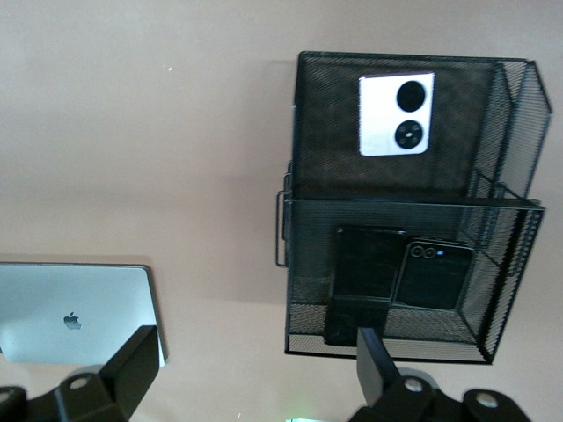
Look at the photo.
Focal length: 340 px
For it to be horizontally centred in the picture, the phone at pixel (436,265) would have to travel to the left.
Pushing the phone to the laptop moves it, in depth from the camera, farther
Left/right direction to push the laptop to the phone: right.
